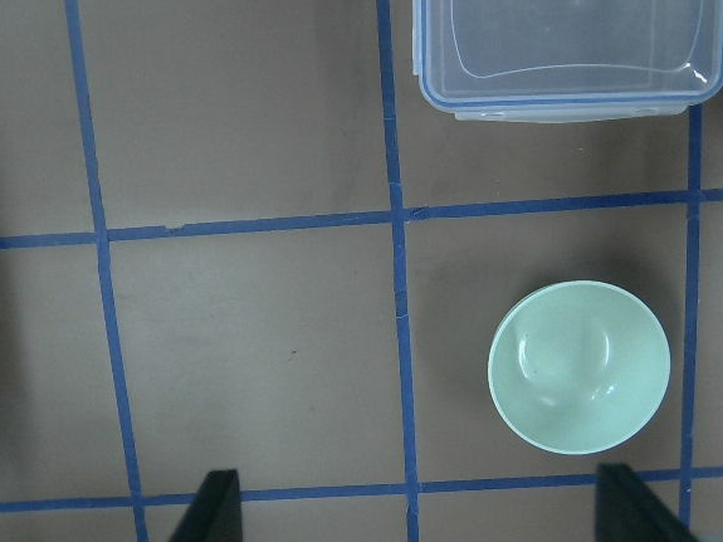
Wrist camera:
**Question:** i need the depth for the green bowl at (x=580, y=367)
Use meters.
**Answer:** 0.480

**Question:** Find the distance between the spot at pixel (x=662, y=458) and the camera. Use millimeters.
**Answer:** 498

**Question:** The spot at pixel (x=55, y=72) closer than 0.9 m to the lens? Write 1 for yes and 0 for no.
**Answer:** 1

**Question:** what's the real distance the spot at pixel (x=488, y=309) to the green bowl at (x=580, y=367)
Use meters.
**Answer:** 0.089

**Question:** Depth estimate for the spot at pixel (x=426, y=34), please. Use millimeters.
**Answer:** 375

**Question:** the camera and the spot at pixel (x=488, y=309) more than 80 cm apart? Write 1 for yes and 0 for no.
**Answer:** 0

